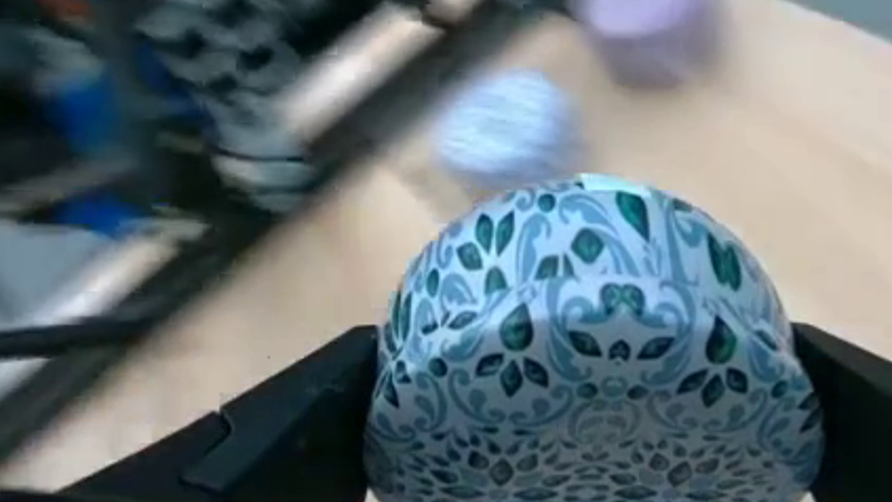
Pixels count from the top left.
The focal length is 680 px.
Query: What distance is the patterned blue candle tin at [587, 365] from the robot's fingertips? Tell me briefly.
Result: Approximately 3.4 cm.
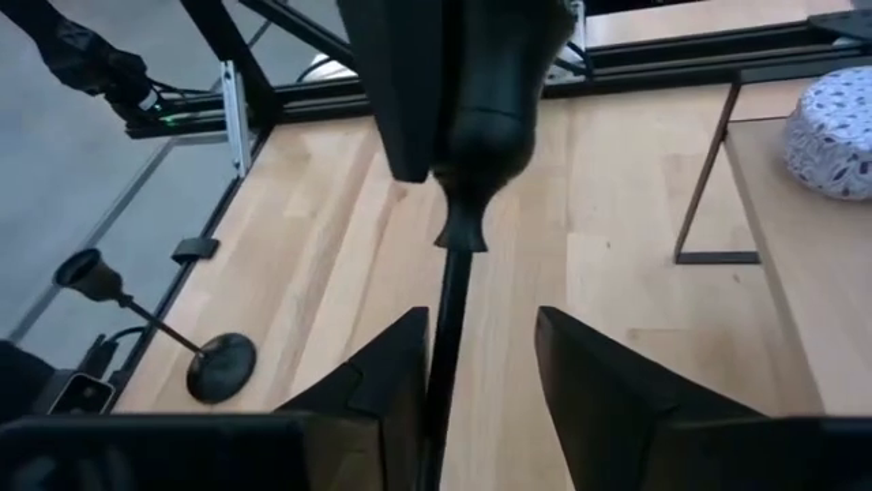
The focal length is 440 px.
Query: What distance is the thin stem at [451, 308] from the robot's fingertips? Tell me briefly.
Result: Approximately 2.2 cm.
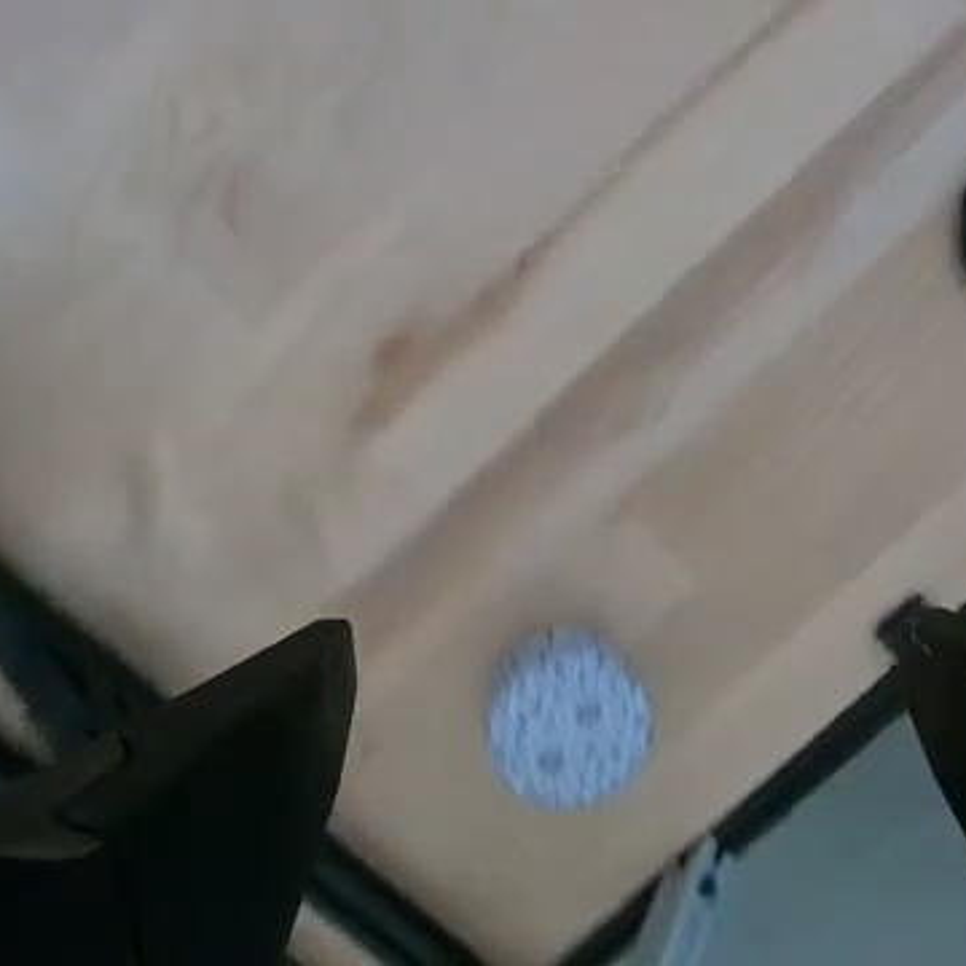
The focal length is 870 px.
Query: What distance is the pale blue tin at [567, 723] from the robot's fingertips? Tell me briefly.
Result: Approximately 22.7 cm.
